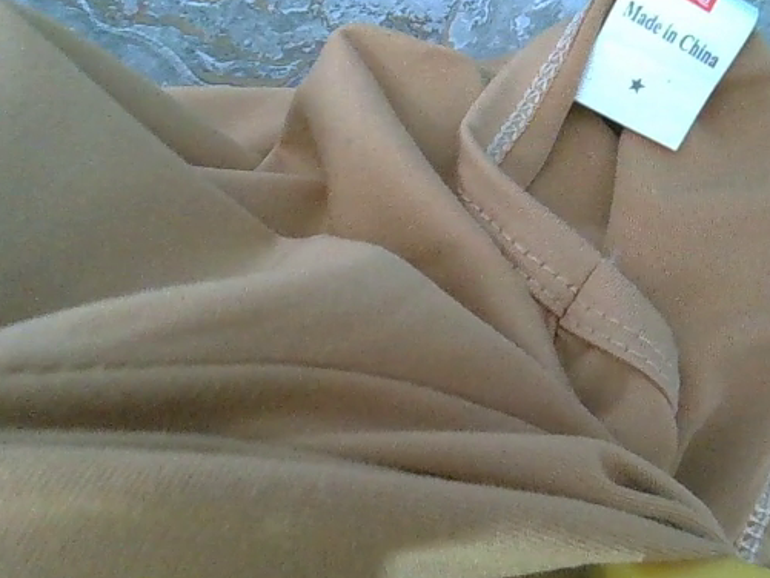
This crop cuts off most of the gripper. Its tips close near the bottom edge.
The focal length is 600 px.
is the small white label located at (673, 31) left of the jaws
No
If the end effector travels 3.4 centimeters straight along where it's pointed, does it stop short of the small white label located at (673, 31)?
Yes
